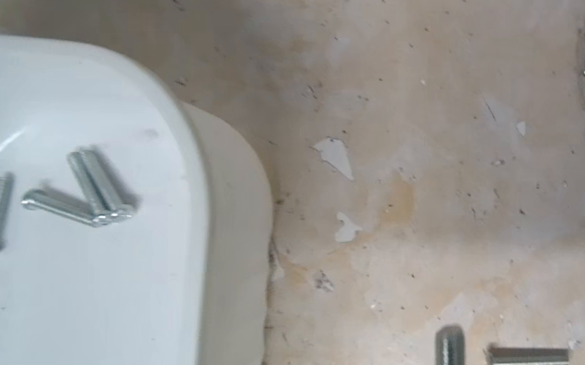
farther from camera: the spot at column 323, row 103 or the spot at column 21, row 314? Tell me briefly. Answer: The spot at column 21, row 314 is more distant.
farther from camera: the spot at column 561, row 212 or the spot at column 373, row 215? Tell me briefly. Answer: The spot at column 373, row 215 is more distant.
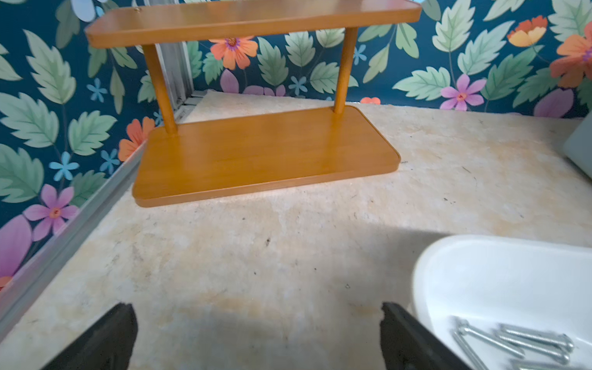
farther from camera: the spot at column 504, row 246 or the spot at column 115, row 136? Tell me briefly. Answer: The spot at column 115, row 136 is more distant.
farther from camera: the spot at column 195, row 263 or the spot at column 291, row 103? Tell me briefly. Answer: The spot at column 291, row 103 is more distant.
